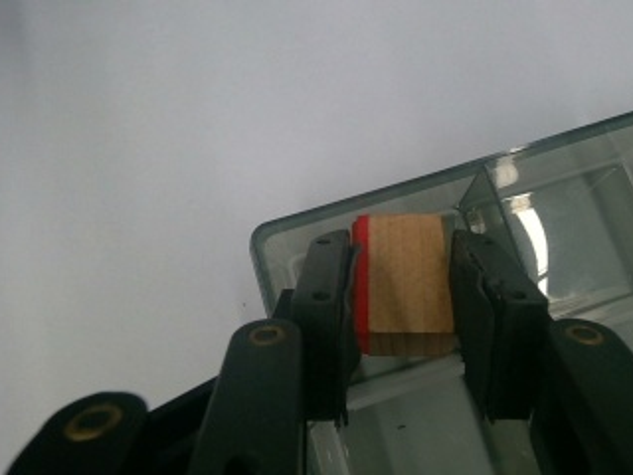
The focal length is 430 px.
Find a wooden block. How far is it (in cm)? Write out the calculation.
Pixel: (402, 291)
Edge pixels: (399, 216), (405, 355)
Apparent size = sqrt((405 - 399)^2 + (355 - 216)^2) = 139 px
Actual size: about 3.0 cm
Distance from the camera = focal length * actual size / apparent size = 430 * 3.0 / 139 = 9.3 cm
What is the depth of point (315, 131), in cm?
16.2
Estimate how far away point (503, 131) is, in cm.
16.0
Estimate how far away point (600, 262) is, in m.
0.147
